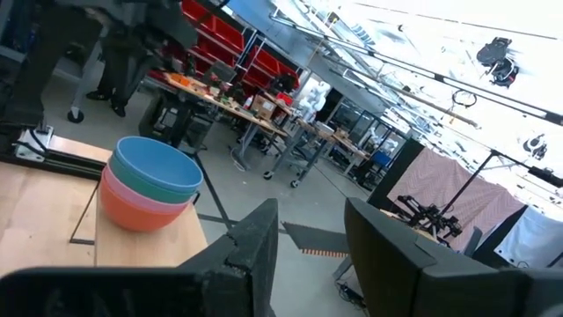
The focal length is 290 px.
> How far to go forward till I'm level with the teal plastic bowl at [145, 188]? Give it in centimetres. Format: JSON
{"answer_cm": 29.3}
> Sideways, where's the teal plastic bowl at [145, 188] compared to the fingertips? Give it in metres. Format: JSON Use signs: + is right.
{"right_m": -0.220}
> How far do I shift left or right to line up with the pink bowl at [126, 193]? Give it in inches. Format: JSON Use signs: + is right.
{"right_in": -10.1}
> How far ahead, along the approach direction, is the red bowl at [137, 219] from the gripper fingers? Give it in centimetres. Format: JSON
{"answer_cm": 29.8}
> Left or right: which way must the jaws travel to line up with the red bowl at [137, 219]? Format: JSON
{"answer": "left"}
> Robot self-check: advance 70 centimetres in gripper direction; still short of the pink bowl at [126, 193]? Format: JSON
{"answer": false}
